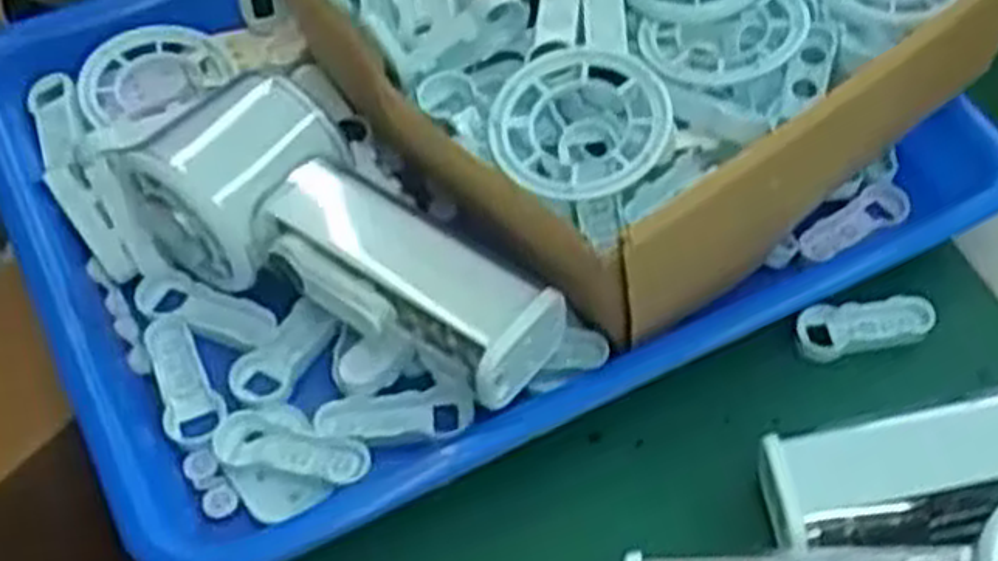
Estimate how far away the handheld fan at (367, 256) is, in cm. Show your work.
Edges: (171, 122), (516, 400)
Real span: about 14.6 cm
Span in pixels = sqrt((516 - 171)^2 + (400 - 122)^2) = 443 px
Focal length: about 1140 px
Distance = focal length * real span / span in pixels = 1140 * 14.6 / 443 = 37.6 cm
